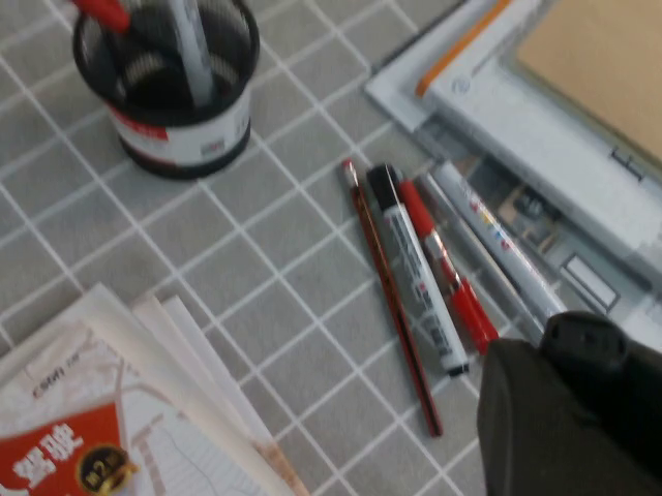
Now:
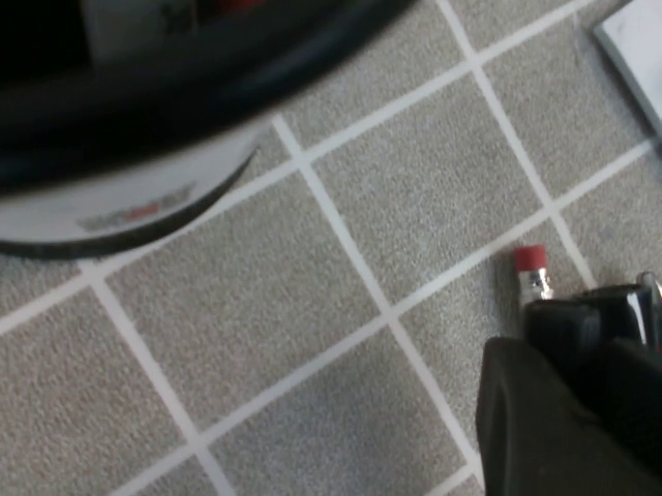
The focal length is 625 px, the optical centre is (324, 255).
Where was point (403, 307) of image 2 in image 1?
[304, 186]
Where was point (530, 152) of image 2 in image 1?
[344, 130]
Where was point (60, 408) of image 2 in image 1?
[198, 225]
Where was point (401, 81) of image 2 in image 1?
[293, 114]
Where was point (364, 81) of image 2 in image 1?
[280, 116]
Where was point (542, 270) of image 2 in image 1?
[350, 166]
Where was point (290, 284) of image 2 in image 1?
[264, 183]
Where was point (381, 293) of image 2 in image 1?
[295, 183]
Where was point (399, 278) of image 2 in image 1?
[301, 177]
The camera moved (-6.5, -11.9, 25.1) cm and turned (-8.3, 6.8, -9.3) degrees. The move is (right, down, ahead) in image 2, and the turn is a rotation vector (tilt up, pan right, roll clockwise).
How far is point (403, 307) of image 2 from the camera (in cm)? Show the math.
Same point in image 1: (304, 186)
Lens distortion: small
Without the rotation = (304, 186) rotated by (8.3, -6.8, 9.3) degrees = (247, 83)
Parallax in y = 83 − 307 = -224 px
Pixels from centre = 83 − 255 = -172 px
Depth = (focal length × move down − pixels from centre × move ahead) ÷ parallax = (625 × (-11.9) − (-172) × 25.1) ÷ (-224) = (-7437.5 − (-4317.2)) ÷ (-224) = -3120.3 ÷ (-224) = 13.9 cm
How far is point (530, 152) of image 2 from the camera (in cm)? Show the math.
Same point in image 1: (344, 130)
Lens distortion: small
Without the rotation = (344, 130) rotated by (8.3, -6.8, 9.3) degrees = (298, 31)
Parallax in x = 298 − 530 = -232 px
Pixels from centre = 298 − 324 = -26 px
Depth = (focal length × move right − pixels from centre × move ahead) ÷ parallax = (625 × (-6.5) − (-26) × 25.1) ÷ (-232) = (-4062.5 − (-652.6)) ÷ (-232) = -3409.9 ÷ (-232) = 14.7 cm
